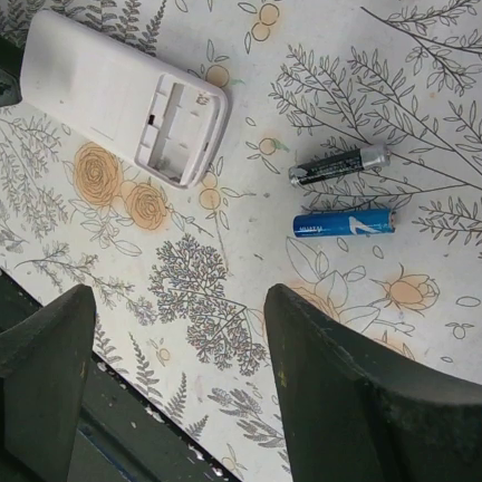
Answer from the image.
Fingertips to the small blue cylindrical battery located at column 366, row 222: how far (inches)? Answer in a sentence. The small blue cylindrical battery located at column 366, row 222 sits 3.8 in from the gripper's fingertips.
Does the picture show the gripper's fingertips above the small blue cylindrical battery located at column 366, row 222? No.
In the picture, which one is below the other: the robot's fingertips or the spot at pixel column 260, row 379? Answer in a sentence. In the picture, the spot at pixel column 260, row 379 is below the robot's fingertips.
